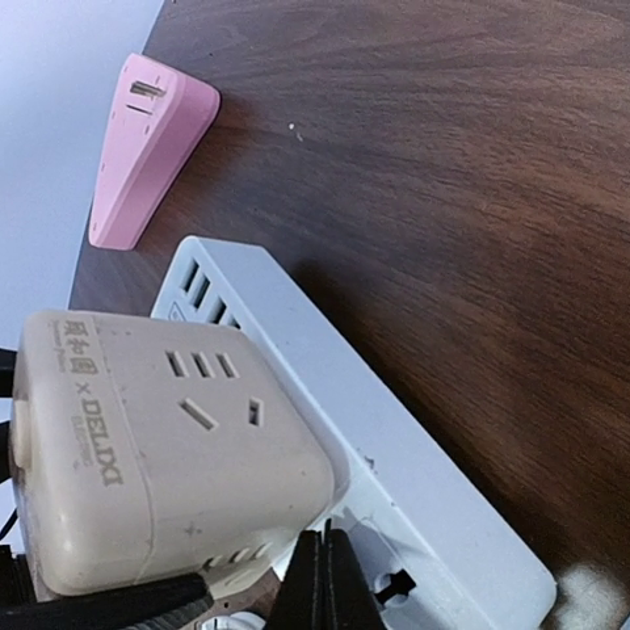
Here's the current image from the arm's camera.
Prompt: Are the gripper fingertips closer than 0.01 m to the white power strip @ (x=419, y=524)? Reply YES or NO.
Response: NO.

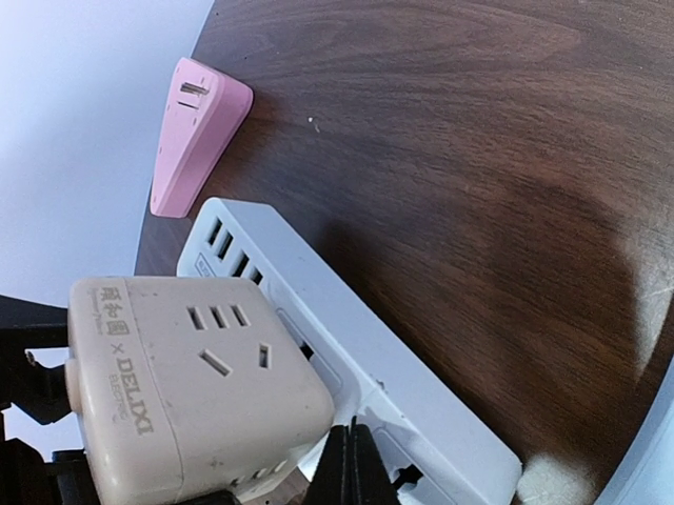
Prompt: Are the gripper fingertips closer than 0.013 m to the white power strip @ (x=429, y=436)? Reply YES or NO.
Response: NO.

